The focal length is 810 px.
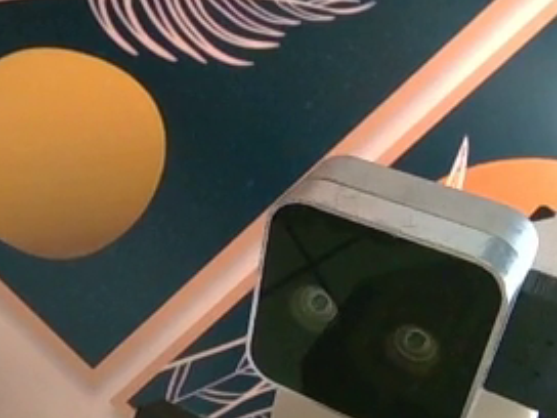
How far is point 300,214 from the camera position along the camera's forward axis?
14.5 cm

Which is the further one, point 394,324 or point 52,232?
point 52,232

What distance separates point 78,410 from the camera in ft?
2.30

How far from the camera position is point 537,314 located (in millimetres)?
142

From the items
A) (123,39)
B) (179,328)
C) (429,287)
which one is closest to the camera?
(429,287)

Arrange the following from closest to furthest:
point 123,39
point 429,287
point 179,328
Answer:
point 429,287 → point 123,39 → point 179,328

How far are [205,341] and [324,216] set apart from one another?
57.5 cm

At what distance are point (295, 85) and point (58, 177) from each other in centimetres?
20.9

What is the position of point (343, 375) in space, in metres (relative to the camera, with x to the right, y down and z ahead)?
(0.012, 0.031, 0.154)

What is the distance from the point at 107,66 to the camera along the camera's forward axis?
0.65 meters

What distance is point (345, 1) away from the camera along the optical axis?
0.66 meters

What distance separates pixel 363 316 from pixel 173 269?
21.70 inches

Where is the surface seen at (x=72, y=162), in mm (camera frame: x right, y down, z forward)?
(-172, -39, 662)

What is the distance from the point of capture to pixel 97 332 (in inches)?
27.30

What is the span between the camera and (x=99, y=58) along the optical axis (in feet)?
2.12

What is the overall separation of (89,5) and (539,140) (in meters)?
0.38

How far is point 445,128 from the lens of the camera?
68.2 centimetres

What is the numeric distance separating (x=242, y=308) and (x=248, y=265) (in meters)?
0.04

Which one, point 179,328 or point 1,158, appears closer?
point 1,158

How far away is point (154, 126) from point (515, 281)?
0.55m

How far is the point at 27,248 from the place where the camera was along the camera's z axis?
673 mm

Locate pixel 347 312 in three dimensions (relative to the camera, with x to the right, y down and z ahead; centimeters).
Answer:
(1.2, 1.9, 14.9)

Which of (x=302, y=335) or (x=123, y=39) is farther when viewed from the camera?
(x=123, y=39)
